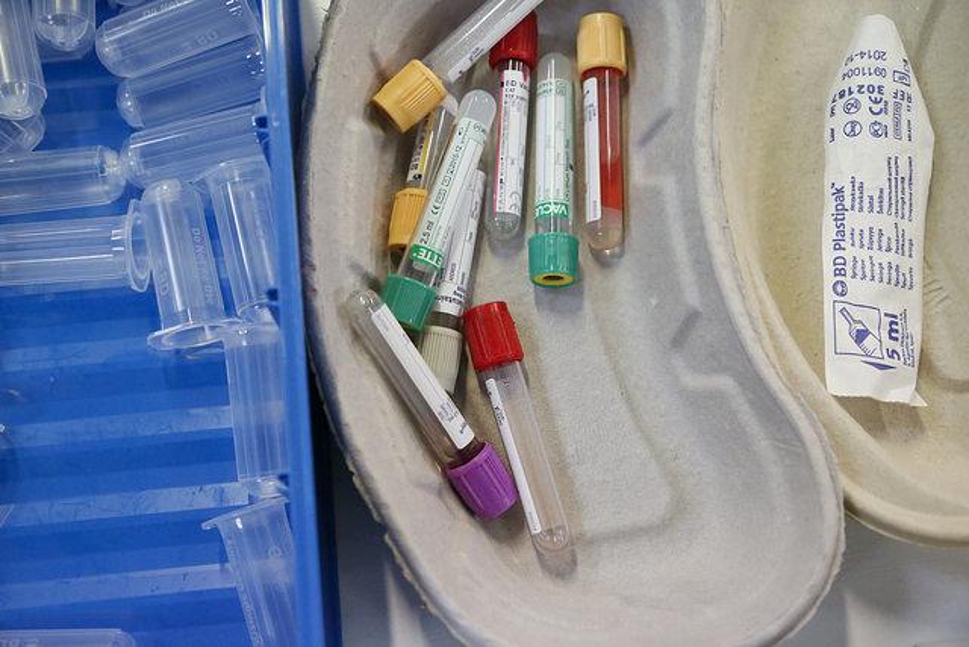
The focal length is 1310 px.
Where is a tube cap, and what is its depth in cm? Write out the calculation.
Pixel: (411, 94)
Edges: (386, 114), (435, 75)
Span in the image = sqrt((435 - 386)**2 + (114 - 75)**2) = 63 px
True span ~ 2.8 cm
Depth = focal length * true span / span in the image = 1310 * 2.8 / 63 = 58.2 cm
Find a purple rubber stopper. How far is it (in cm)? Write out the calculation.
Pixel: (485, 484)
Edges: (471, 459), (501, 514)
Span in the image = sqrt((501 - 471)**2 + (514 - 459)**2) = 63 px
True span ~ 2.7 cm
Depth = focal length * true span / span in the image = 1310 * 2.7 / 63 = 56.1 cm
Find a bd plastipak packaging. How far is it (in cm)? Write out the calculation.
Pixel: (874, 218)
Edges: (874, 397), (877, 15)
Span in the image = sqrt((877 - 874)**2 + (397 - 15)**2) = 382 px
True span ~ 18.0 cm
Depth = focal length * true span / span in the image = 1310 * 18.0 / 382 = 61.7 cm
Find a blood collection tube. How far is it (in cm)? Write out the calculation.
Pixel: (517, 420)
Edges: (483, 305), (556, 550)
Span in the image = sqrt((556 - 483)**2 + (550 - 305)**2) = 256 px
True span ~ 11.5 cm
Depth = focal length * true span / span in the image = 1310 * 11.5 / 256 = 58.8 cm
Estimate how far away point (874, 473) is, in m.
0.566
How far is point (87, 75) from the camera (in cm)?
61.1
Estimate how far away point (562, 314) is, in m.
0.618
